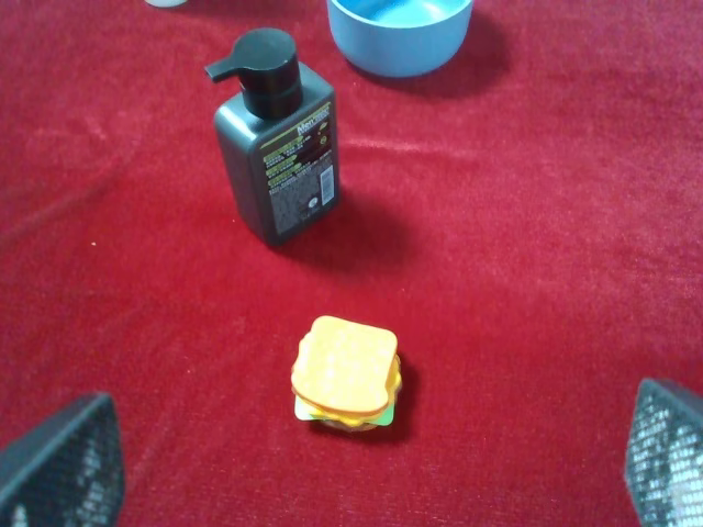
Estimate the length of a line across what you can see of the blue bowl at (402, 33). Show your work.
Real size ≈ 9.5 cm
Edge pixels: (334, 38), (464, 38)
Size in pixels = 464 − 334 = 130 px
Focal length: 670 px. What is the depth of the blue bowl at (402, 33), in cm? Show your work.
Distance from the camera = focal length × real size / size in pixels = 670 × 9.5 / 130 = 49.0 cm
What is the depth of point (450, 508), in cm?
33.0
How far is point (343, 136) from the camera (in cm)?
46.8
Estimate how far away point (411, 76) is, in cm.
49.8
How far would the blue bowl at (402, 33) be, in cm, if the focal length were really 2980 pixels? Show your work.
Distance from the camera = focal length × real size / size in pixels = 2980 × 9.5 / 130 = 217.8 cm
